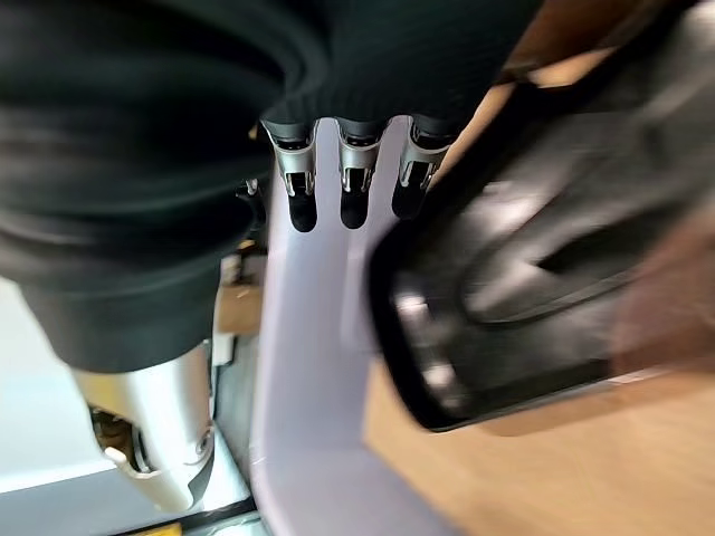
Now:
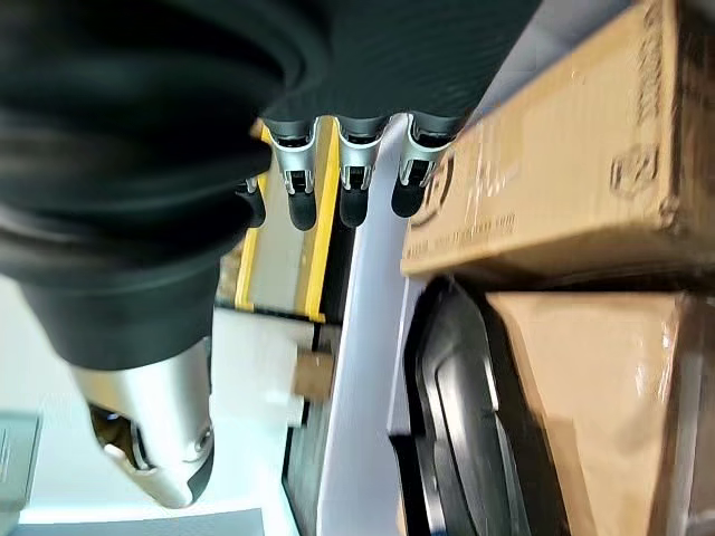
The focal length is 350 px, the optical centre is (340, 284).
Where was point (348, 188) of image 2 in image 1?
on the gripper
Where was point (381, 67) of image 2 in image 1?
on the gripper
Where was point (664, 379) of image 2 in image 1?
out of view
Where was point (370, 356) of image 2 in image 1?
[330, 222]
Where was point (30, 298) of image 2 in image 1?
on the gripper
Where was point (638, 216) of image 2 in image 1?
out of view
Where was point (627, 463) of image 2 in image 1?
out of view
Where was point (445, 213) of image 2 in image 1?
out of view
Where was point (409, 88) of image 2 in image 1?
on the gripper
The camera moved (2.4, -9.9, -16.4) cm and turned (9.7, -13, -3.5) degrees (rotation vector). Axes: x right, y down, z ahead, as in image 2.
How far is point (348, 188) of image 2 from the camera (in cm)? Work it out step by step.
Same point in image 1: it moves with the camera, so can't triangulate
Depth ≈ 15.8 cm
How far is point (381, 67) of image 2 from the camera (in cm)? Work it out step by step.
Same point in image 1: it moves with the camera, so can't triangulate
Depth ≈ 6.9 cm
